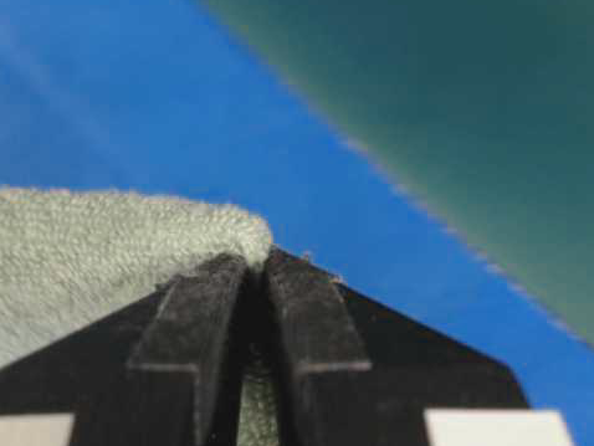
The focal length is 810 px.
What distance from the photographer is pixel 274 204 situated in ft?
1.806

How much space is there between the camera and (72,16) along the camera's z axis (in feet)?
2.001

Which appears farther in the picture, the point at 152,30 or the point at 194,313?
the point at 152,30

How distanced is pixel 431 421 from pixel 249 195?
0.476 meters

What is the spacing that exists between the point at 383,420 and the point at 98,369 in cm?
3.1

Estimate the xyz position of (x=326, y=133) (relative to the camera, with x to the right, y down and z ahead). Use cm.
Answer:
(2.1, -6.4, 58.3)

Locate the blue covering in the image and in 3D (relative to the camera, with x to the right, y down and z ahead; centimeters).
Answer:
(56, 63), at (-17.6, -11.7, 58.7)

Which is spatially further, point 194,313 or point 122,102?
point 122,102

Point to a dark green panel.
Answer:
(466, 63)

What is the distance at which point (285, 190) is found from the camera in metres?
0.557

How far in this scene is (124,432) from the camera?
0.252ft

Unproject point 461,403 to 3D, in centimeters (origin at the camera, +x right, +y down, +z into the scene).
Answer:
(1.7, 1.8, 8.2)

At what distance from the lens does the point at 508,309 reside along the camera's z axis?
1.723 feet

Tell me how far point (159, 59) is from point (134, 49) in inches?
0.81

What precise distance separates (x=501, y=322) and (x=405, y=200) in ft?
0.343

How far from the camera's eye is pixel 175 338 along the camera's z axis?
0.324 ft

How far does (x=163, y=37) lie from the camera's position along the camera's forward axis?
0.611m

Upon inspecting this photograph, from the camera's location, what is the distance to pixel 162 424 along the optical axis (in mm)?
78

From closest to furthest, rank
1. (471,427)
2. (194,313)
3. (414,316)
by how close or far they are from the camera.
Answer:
(471,427) < (194,313) < (414,316)
